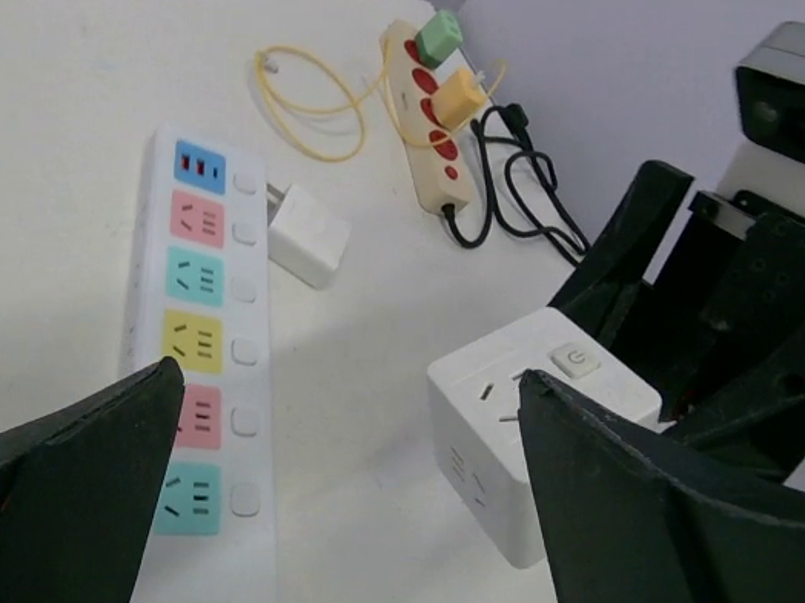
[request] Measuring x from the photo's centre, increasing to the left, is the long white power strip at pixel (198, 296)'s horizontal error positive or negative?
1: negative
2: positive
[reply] 2
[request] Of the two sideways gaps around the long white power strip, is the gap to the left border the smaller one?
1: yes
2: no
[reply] 1
